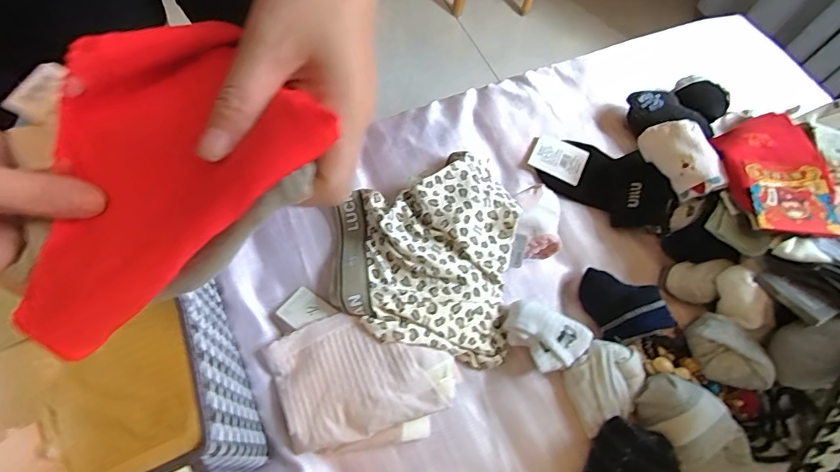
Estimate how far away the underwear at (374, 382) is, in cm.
41.1
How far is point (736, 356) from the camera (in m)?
0.404
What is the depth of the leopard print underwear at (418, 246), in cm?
45.7
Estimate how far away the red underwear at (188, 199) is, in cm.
20.4
